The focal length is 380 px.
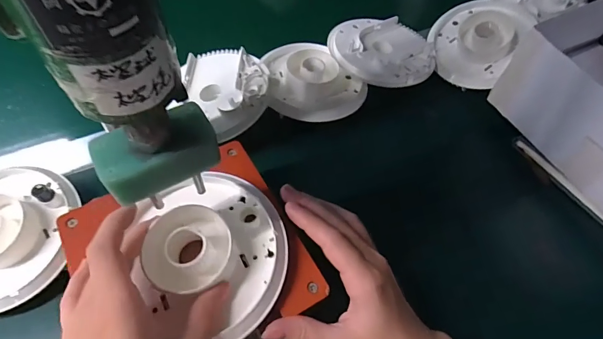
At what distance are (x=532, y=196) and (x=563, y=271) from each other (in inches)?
3.06

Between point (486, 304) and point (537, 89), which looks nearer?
point (537, 89)

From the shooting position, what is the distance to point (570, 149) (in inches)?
13.14

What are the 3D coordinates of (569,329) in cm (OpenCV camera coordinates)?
(25.8, 15.4, 36.2)

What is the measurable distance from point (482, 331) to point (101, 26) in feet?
1.562

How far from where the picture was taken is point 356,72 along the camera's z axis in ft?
1.355

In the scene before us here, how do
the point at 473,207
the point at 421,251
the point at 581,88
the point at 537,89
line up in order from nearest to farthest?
1. the point at 581,88
2. the point at 537,89
3. the point at 473,207
4. the point at 421,251

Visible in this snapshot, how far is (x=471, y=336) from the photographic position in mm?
440

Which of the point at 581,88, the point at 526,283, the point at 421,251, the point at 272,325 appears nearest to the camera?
the point at 272,325

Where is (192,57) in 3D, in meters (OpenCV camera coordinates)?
(-0.122, -0.124, 0.418)

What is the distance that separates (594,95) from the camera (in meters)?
0.298

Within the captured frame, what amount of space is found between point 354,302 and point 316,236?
0.047m

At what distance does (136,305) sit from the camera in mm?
194

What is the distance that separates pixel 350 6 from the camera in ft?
3.722

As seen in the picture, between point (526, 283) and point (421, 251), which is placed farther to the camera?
point (421, 251)

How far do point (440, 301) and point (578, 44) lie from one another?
34.7cm

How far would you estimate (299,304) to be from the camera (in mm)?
254

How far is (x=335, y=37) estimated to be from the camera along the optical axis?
0.441 meters

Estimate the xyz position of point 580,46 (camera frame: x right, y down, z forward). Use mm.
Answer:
(325, -144, 438)

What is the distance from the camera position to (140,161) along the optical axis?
186 mm

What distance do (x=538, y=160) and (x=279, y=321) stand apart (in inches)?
12.17

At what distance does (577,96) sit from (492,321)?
0.855 ft

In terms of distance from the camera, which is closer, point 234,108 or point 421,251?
point 234,108
